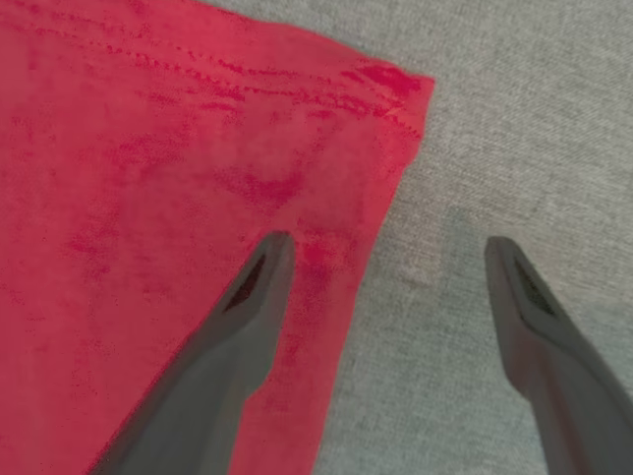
Operator: How far from the camera would you say the point at column 390, row 161 is? I need it in millimeters. Tell me briefly.
Robot: I'd estimate 128mm.
Operator: Give me the depth of the point at column 135, row 293. I need it in millimeters. Tell me briefly.
Robot: About 131mm.
Operator: What is the direct line distance between the point at column 535, row 62 and the point at column 390, row 161? I need it in millimeters. Tell me briefly.
Robot: Approximately 50mm.
Operator: what's the real distance the point at column 357, row 457 to the point at column 562, row 3
I need it in millimeters. Tell me briefly.
Robot: It comes to 141mm.
Operator: The point at column 200, row 166 — depth? I need it in millimeters. Tell me briefly.
Robot: I'd say 129mm.
Operator: Could you tell me how far apart the point at column 135, row 293 and the point at column 200, row 166 really are? I need it in millimeters. Tell me briefly.
Robot: roughly 37mm
